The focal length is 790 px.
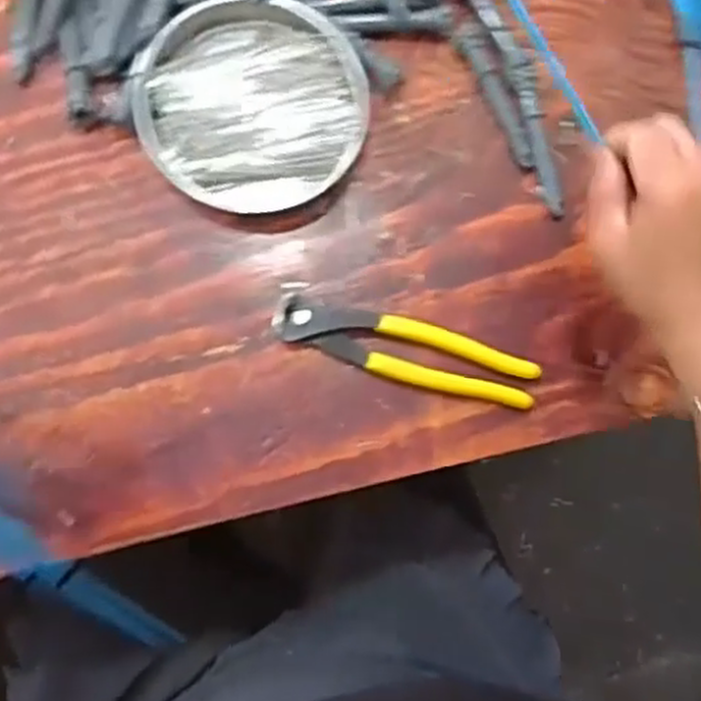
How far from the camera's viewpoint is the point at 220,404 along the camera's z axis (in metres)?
0.504

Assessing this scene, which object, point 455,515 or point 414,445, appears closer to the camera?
point 414,445

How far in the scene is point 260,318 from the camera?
1.699 feet

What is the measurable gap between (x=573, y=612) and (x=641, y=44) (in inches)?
37.20

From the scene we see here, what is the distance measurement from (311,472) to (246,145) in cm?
21.0

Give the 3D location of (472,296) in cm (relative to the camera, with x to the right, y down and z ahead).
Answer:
(8.0, -3.5, 51.4)

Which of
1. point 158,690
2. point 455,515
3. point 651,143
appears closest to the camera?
point 651,143

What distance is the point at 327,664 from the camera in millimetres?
577

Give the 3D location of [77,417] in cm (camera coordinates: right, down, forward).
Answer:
(-16.5, 4.2, 49.8)

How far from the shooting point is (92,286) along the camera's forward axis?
51.7cm

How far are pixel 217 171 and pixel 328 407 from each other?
16.3 cm

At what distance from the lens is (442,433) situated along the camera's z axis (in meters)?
0.498

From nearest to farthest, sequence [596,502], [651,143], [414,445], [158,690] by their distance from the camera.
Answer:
[651,143] → [414,445] → [158,690] → [596,502]

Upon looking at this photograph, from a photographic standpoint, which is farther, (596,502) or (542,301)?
(596,502)

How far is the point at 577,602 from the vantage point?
122.5 centimetres

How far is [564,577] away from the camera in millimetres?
1242

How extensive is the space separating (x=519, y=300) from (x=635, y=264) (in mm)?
116

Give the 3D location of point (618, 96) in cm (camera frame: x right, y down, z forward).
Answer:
(18.3, -17.2, 54.6)

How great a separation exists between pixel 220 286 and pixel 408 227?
0.128 meters

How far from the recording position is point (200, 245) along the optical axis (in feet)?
1.721

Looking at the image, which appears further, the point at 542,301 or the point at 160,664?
the point at 160,664

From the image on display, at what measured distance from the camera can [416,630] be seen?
598mm

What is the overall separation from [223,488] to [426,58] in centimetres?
31.1
